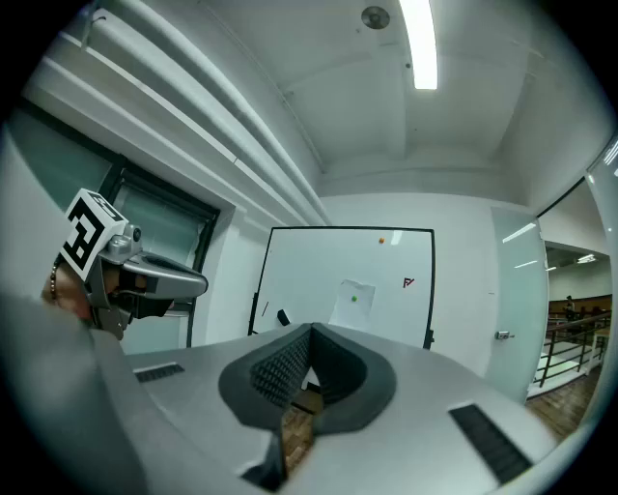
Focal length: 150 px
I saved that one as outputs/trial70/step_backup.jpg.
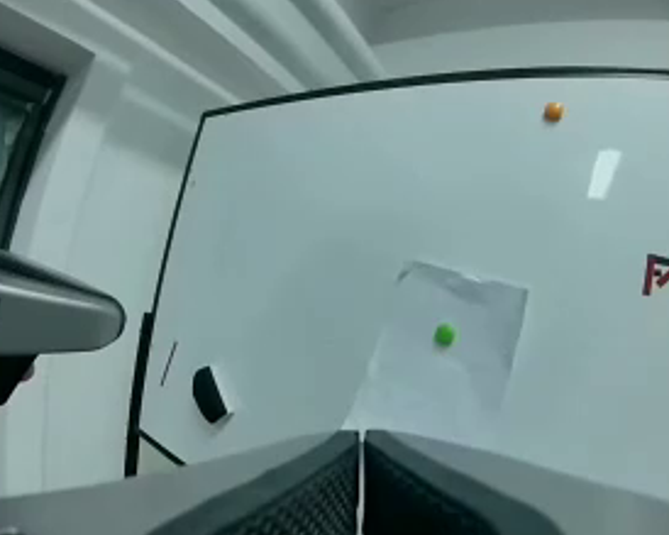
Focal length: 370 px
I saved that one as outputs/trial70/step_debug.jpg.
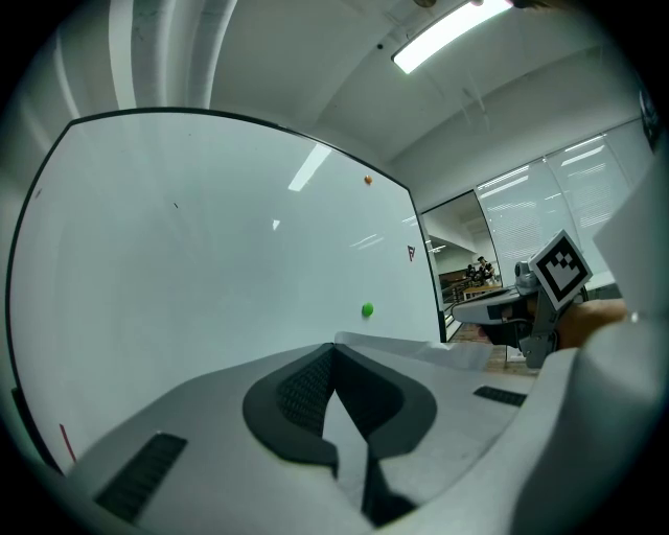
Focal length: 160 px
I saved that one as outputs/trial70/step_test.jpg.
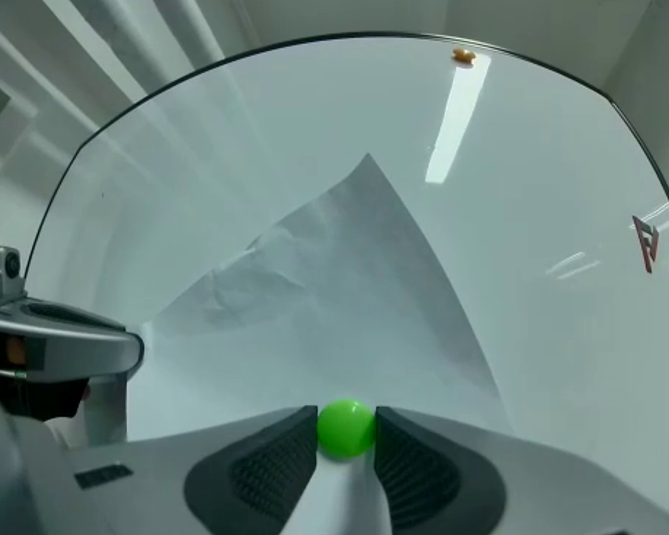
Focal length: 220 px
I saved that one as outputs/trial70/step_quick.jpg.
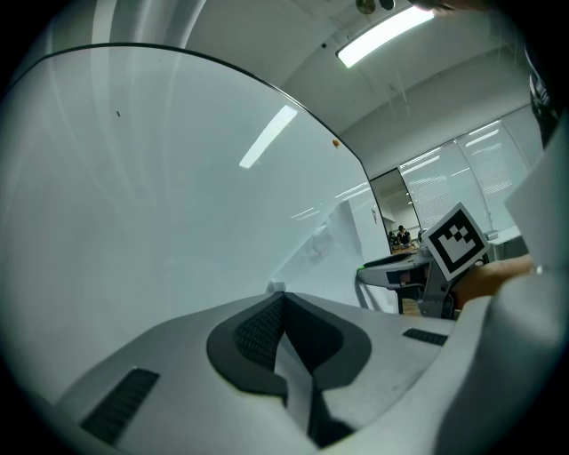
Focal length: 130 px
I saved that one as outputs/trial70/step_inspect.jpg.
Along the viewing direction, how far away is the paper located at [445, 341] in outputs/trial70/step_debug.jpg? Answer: 0.538 meters.
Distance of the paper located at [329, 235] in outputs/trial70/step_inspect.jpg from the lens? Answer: 0.193 meters.
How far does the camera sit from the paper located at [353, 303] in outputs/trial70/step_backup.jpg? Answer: 0.818 meters.
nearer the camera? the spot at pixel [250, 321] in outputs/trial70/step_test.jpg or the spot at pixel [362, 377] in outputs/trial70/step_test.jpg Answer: The spot at pixel [362, 377] in outputs/trial70/step_test.jpg.
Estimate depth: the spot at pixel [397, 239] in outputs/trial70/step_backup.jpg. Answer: 0.814 meters.
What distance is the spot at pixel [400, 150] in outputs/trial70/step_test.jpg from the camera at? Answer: 2.350 meters.
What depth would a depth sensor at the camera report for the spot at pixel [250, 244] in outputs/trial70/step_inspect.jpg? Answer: 0.111 meters.
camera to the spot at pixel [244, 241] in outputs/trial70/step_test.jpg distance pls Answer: 0.226 meters.
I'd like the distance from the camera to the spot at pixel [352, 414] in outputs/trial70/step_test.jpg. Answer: 0.079 meters.
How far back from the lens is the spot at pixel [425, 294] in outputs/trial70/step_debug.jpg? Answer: 0.567 meters.
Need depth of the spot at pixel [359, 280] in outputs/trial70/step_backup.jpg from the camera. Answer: 0.840 meters.
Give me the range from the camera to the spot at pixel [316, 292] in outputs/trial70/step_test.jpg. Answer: 0.281 meters.
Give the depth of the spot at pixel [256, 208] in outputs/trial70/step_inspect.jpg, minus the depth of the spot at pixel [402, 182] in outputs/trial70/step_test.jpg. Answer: -2.432 meters.
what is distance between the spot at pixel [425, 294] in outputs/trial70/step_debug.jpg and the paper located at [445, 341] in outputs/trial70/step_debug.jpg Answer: 0.078 meters.
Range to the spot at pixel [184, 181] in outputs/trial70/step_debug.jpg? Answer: 0.956 meters.
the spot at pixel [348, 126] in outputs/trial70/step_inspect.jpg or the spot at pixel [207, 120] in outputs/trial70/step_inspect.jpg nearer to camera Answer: The spot at pixel [207, 120] in outputs/trial70/step_inspect.jpg.
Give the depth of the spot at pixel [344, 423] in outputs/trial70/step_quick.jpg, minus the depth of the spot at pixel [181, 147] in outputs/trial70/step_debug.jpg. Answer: -1.039 meters.
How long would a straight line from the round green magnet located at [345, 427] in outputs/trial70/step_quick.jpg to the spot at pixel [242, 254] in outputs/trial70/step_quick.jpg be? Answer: 0.119 meters.
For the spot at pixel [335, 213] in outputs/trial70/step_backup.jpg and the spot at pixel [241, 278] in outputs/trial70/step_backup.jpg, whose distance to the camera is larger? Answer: The spot at pixel [335, 213] in outputs/trial70/step_backup.jpg.
